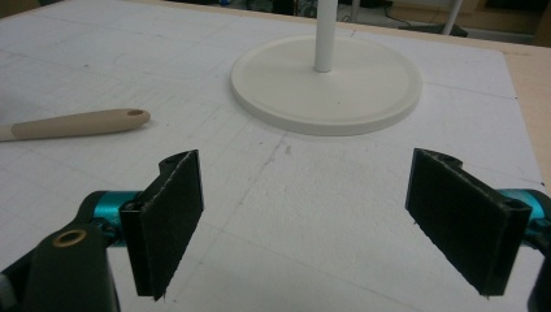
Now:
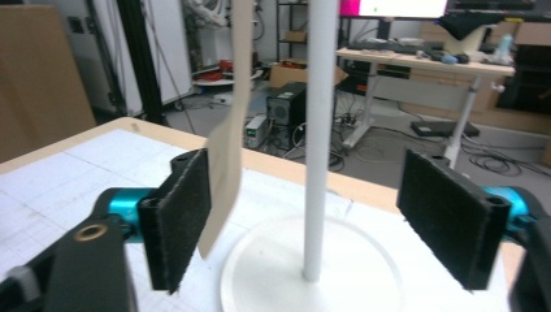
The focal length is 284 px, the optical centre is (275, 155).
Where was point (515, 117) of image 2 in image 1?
[504, 17]
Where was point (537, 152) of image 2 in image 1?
hidden
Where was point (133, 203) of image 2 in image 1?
on the gripper
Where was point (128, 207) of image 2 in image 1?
on the gripper
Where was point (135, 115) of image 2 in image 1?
hidden
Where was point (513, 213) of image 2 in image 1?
on the gripper
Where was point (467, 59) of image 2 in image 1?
out of view
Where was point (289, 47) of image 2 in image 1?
out of view
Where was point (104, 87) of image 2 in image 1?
out of view
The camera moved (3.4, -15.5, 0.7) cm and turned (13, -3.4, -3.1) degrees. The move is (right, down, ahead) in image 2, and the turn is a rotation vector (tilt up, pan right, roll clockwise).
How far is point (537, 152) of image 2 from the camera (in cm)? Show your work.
Same point in image 1: hidden, so can't triangulate
Depth ≈ 183.7 cm
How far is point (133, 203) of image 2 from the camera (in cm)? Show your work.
Same point in image 1: it moves with the camera, so can't triangulate
Depth ≈ 7.4 cm
